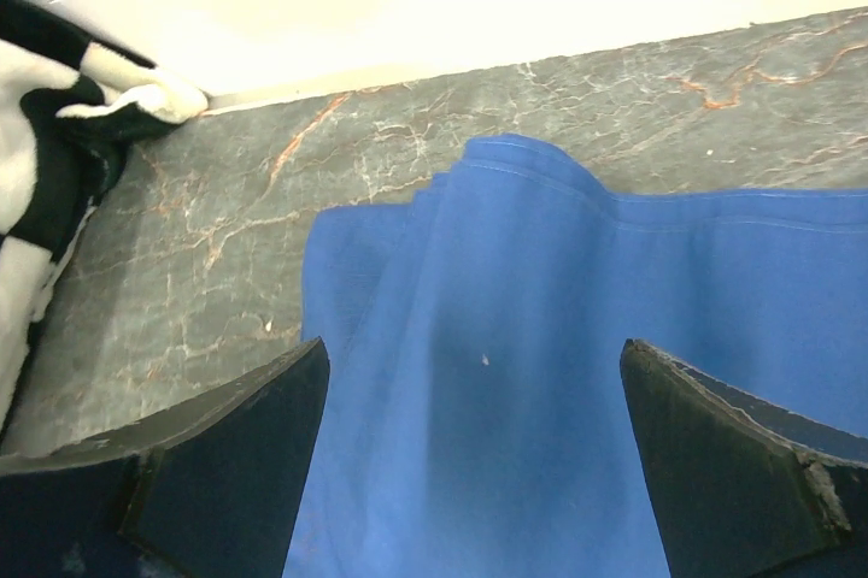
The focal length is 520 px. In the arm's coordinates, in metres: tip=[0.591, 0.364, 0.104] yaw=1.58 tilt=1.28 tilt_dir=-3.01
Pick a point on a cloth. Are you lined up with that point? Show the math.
Cloth: at (482, 289)
Spot straight below the gripper: (518, 377)
Offset right in the picture ~ -0.010 m
Offset up in the picture ~ 0.031 m
Picture right, in the arm's axes = (cos(yaw), sin(yaw)) = (cos(1.58), sin(1.58)) = (-0.009, 1.000)
Picture up, in the arm's axes = (-sin(yaw), cos(yaw)) = (-1.000, -0.009)
Move = offset right * picture right + offset up * picture up = -0.010 * (-0.009, 1.000) + 0.031 * (-1.000, -0.009) = (-0.031, -0.010) m
New position = tip + move = (0.591, 0.364) + (-0.031, -0.010) = (0.560, 0.354) m
Length of the move = sqrt((-0.031)**2 + (-0.010)**2) = 0.033 m
Lined up (within 0.02 m)? 0.033 >= 0.02, so no
